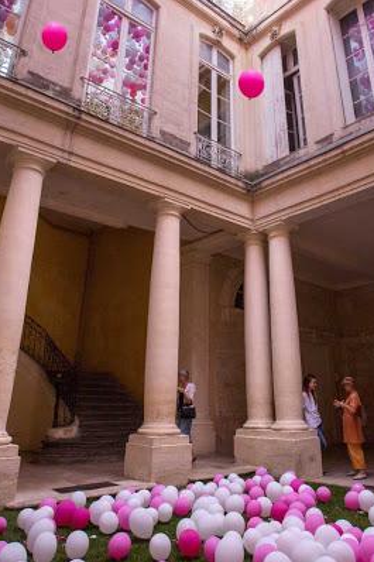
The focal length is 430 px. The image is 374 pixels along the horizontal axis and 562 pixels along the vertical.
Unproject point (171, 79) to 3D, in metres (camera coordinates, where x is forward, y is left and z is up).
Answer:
(8.71, 0.33, 4.28)

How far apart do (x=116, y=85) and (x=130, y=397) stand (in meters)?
7.82

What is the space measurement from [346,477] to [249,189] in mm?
5575

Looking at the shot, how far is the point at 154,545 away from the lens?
3.57 meters

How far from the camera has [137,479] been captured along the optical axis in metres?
6.93

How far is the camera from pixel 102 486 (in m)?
6.50

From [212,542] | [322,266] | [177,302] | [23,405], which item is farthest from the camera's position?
[322,266]

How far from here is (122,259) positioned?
13238 millimetres

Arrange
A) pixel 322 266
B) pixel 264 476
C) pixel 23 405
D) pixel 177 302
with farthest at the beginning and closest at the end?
1. pixel 322 266
2. pixel 23 405
3. pixel 177 302
4. pixel 264 476

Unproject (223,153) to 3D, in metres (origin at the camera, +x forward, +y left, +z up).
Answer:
(9.34, -0.83, 2.89)

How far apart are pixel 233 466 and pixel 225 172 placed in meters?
5.49

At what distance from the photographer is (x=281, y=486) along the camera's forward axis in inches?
227

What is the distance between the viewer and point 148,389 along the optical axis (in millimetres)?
7326

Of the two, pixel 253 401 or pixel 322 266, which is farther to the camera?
pixel 322 266

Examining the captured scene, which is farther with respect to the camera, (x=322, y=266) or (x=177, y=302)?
(x=322, y=266)

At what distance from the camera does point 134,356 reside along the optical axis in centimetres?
1211

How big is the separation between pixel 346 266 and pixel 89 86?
7.89m

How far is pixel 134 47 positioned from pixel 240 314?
22.0 ft

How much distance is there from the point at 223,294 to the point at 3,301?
5976mm

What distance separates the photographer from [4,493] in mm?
5546

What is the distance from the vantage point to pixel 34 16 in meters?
7.13

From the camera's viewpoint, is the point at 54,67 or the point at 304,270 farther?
the point at 304,270

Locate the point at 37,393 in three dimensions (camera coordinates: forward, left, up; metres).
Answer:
(10.37, 3.31, -2.43)
